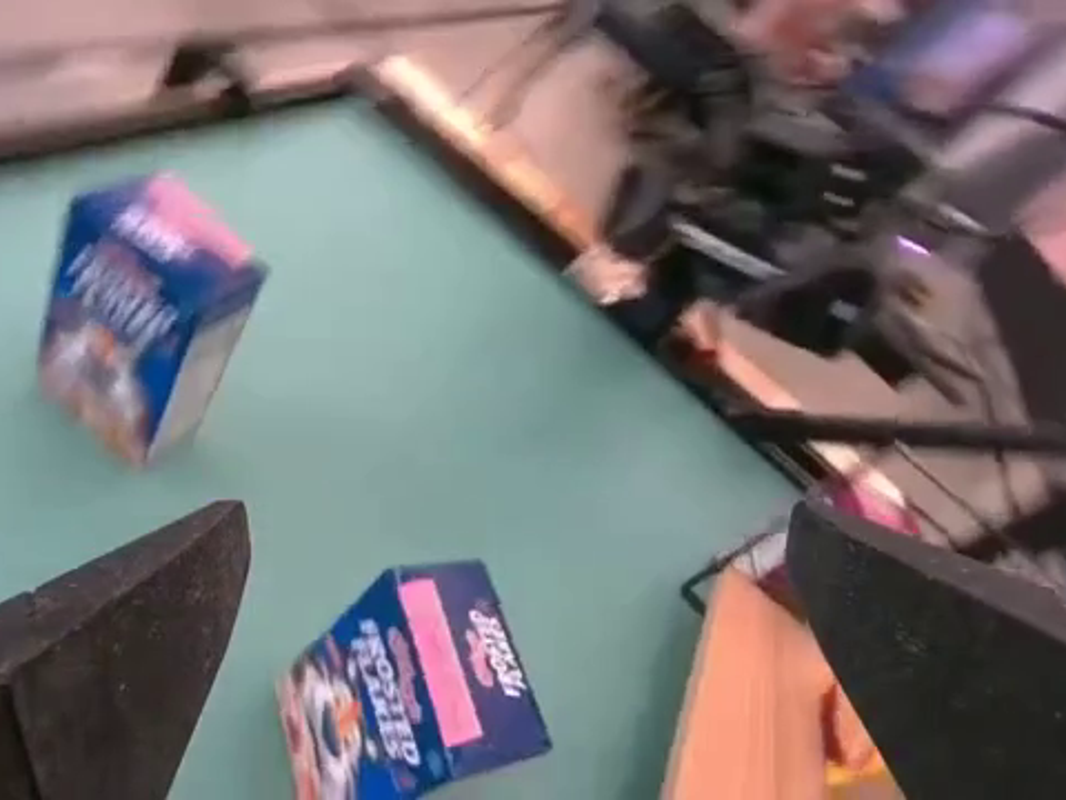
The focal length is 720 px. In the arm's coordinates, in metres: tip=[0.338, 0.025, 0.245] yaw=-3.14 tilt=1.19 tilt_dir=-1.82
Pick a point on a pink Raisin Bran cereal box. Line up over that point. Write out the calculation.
Pink Raisin Bran cereal box: at (409, 707)
Spot straight below the gripper: below the picture
Offset right in the picture ≈ 0.058 m
Offset up in the picture ≈ 0.033 m
Picture right, in the arm's axes = (cos(yaw), sin(yaw)) = (cos(-3.14), sin(-3.14)) = (-1.000, -0.002)
Picture up, in the arm's axes = (-sin(yaw), cos(yaw)) = (0.002, -1.000)
Move = offset right × picture right + offset up × picture up = 0.058 × (-1.000, -0.002) + 0.033 × (0.002, -1.000) = (-0.058, -0.033) m
New position = tip + move = (0.338, 0.025) + (-0.058, -0.033) = (0.280, -0.008) m
Distance to move = √((-0.058)² + (-0.033)²) = 0.067 m
Lined up before the move (within 0.02 m)? 0.067 ≥ 0.02, so no
